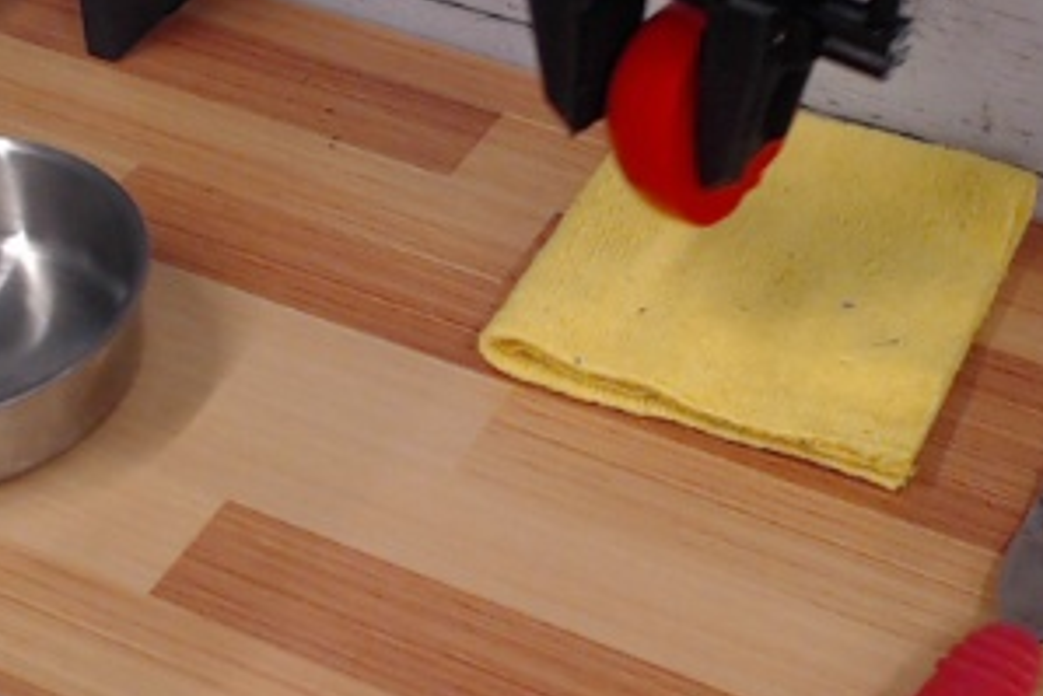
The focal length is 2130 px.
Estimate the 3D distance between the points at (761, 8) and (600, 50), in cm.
5.7
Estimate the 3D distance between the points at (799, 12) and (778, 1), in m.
0.006
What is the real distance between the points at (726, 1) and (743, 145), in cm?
3.2
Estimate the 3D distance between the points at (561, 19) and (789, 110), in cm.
5.3
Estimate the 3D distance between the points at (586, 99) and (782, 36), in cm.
6.3
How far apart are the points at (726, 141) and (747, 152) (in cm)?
0.5
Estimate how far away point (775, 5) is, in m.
0.416
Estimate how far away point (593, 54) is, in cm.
46.1
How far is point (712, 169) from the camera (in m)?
0.451
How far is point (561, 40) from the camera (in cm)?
45.0
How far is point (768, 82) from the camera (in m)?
0.426
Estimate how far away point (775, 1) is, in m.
0.416
